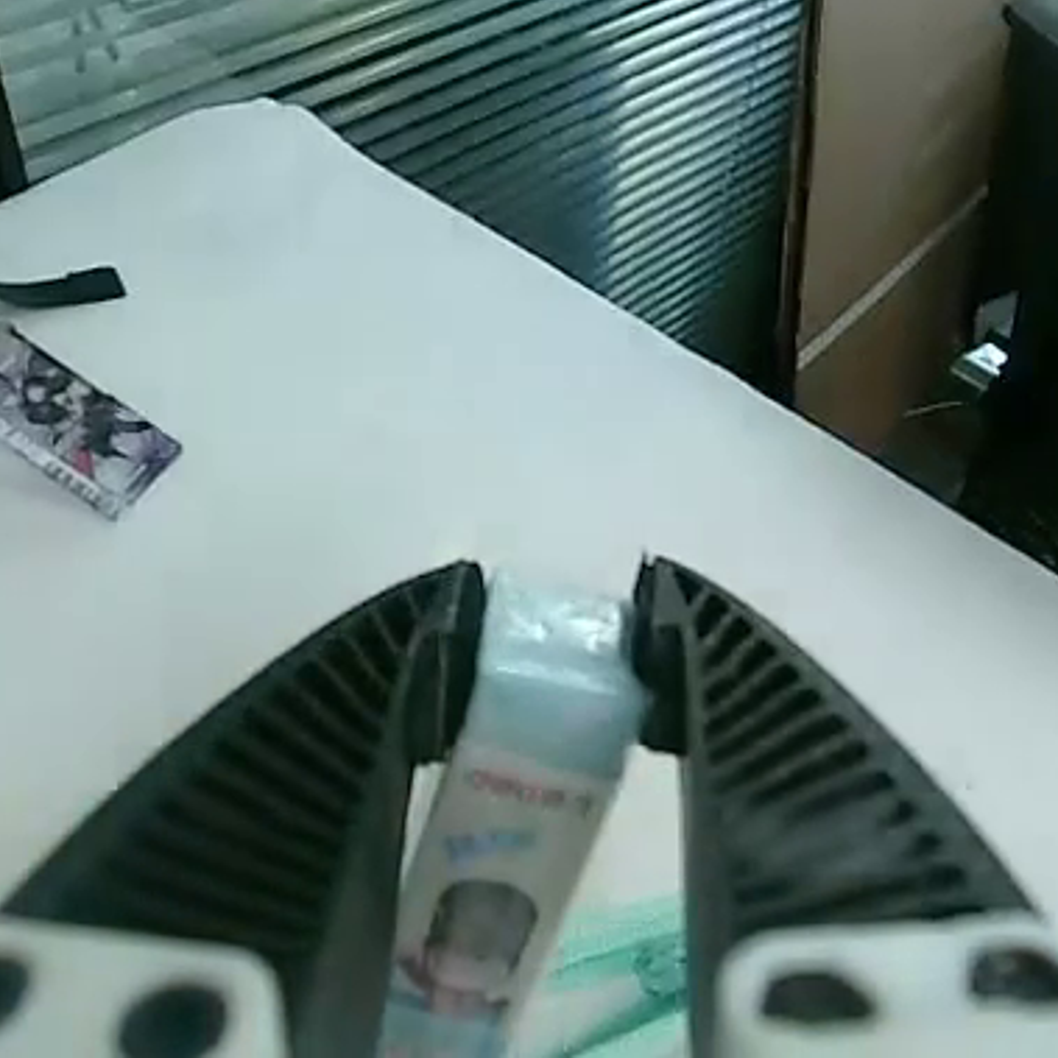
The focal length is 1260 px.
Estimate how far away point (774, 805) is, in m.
0.097
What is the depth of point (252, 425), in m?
0.594
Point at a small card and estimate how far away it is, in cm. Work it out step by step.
Position in the image: (96, 445)
Edge pixels: (25, 456), (80, 376)
Apparent size = sqrt((80 - 25)**2 + (456 - 376)**2) = 97 px
Physical size ~ 4.5 cm
Distance from the camera = focal length * physical size / apparent size = 1260 * 4.5 / 97 = 58.5 cm
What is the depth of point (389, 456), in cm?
58.5
